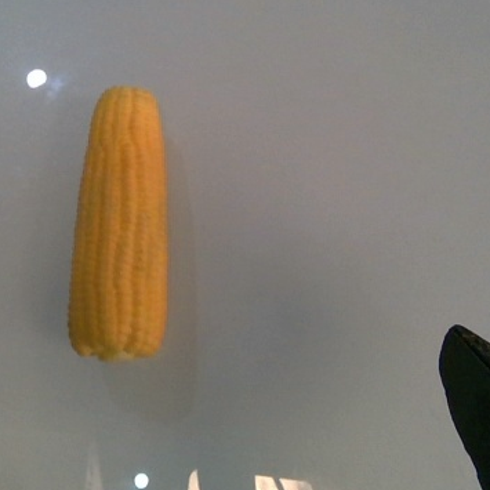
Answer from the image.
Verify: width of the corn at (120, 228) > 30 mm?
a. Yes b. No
a. Yes

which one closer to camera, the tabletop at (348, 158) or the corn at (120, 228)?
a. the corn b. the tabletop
a. the corn

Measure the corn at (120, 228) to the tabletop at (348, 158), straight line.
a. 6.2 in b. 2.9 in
a. 6.2 in

